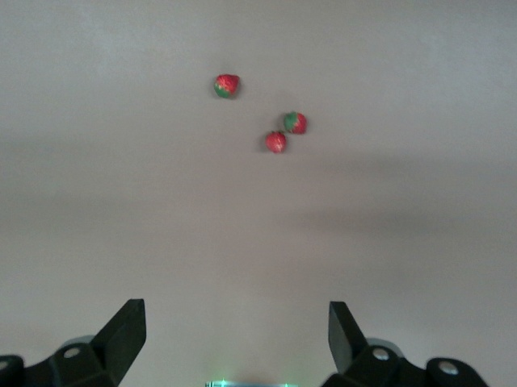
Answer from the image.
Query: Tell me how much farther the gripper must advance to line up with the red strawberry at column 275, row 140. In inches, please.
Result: 12
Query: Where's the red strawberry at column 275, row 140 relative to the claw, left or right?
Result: right
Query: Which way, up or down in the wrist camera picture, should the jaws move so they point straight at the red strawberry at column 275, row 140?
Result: up
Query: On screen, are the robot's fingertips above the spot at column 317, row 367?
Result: yes
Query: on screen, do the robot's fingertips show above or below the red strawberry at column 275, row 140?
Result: below
